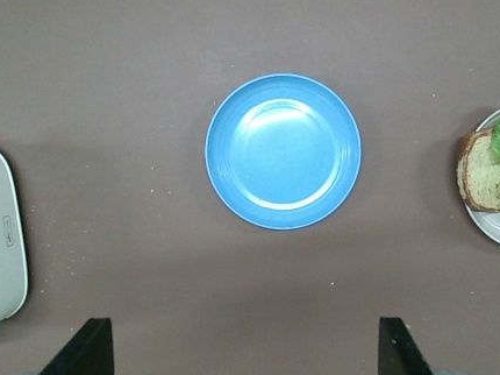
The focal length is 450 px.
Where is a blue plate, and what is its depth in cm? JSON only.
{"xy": [284, 136], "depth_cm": 59.2}
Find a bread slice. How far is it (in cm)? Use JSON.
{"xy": [483, 175], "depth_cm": 56.6}
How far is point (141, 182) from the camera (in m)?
0.597
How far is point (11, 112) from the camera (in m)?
0.590
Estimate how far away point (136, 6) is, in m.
0.590
